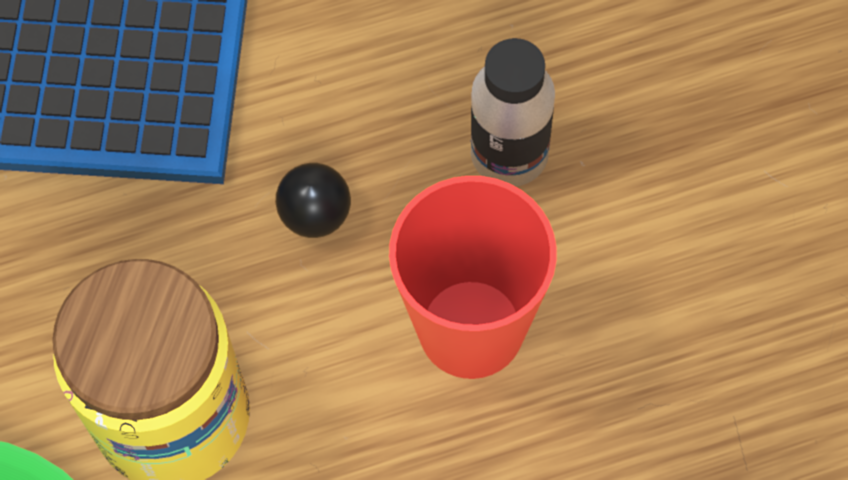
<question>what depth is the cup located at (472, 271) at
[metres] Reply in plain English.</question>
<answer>The picture puts the cup located at (472, 271) at a depth of 0.975 m.</answer>
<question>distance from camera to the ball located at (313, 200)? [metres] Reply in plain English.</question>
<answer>The ball located at (313, 200) appears at a camera distance of 0.968 m.</answer>
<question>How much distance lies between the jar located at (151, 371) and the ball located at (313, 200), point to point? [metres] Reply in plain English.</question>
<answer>A string stretched from the jar located at (151, 371) to the ball located at (313, 200) would measure 0.163 m.</answer>
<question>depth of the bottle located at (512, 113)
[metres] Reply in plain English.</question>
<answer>From the viewpoint of this photo, the bottle located at (512, 113) is 0.938 m away.</answer>
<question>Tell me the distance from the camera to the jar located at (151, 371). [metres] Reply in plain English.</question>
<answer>From the lens, the jar located at (151, 371) is about 0.841 m away.</answer>
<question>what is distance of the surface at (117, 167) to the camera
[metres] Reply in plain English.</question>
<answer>The surface at (117, 167) is at a depth of 1.005 m.</answer>
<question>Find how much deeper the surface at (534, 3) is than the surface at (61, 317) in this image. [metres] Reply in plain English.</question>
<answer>Taking the surface at (61, 317) as the reference, the surface at (534, 3) is farther away by 0.202 m.</answer>
